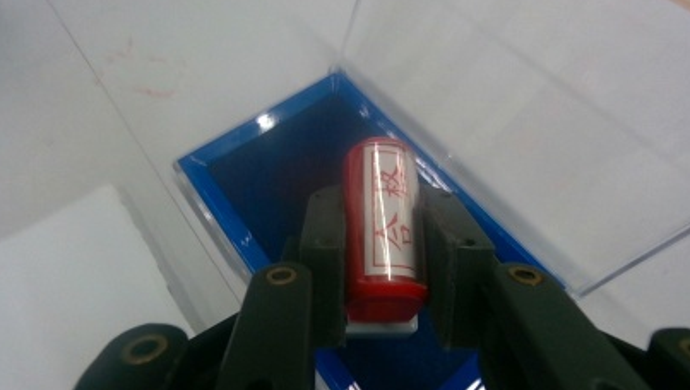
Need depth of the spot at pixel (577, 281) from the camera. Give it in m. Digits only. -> 0.145
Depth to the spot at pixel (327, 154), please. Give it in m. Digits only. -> 0.153
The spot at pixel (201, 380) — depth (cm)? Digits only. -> 6.0
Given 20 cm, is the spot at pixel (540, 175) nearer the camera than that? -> Yes
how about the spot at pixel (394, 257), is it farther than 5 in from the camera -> No
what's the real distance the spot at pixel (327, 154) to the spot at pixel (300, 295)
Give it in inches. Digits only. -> 3.8
